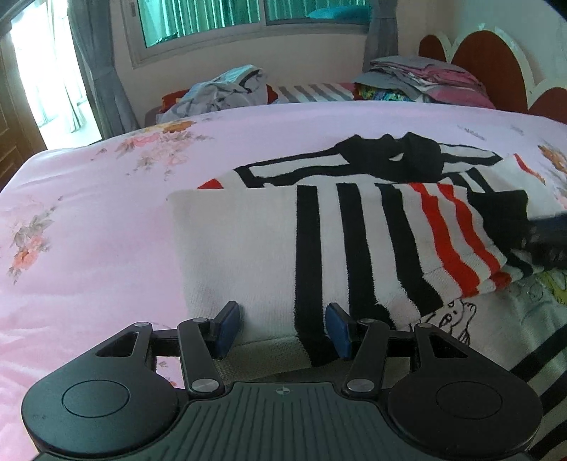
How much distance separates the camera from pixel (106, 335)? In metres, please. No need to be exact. 0.15 m
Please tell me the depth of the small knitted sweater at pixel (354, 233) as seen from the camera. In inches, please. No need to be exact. 8 in
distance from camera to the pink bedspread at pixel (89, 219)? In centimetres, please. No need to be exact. 24 cm
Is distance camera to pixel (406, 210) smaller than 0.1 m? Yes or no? No
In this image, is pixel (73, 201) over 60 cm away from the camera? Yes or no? No
